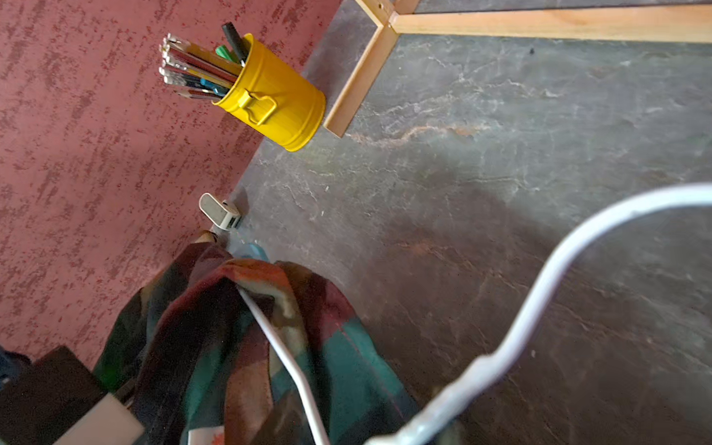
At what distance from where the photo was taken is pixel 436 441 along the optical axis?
0.092m

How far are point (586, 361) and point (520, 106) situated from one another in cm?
17.0

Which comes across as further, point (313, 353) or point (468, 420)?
point (468, 420)

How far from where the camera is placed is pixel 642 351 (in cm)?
16.1

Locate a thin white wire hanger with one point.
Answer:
[527,310]

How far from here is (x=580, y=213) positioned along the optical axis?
19.9 centimetres

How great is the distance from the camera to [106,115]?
0.525m

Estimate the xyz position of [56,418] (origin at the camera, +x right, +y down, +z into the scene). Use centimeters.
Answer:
(-10.3, 6.3, 11.7)

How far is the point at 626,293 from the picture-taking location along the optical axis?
17.2 centimetres

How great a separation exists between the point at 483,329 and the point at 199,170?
1.893 ft

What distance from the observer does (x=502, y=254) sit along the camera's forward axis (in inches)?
8.82

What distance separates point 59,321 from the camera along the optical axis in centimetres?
63.6

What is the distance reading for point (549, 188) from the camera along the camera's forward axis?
217 millimetres

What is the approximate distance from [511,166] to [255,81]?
298 millimetres

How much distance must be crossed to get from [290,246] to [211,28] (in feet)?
1.227

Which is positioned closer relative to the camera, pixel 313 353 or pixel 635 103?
pixel 313 353

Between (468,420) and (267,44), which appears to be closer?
(468,420)

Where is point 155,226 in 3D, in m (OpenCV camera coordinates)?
(-0.377, 0.008, 0.637)
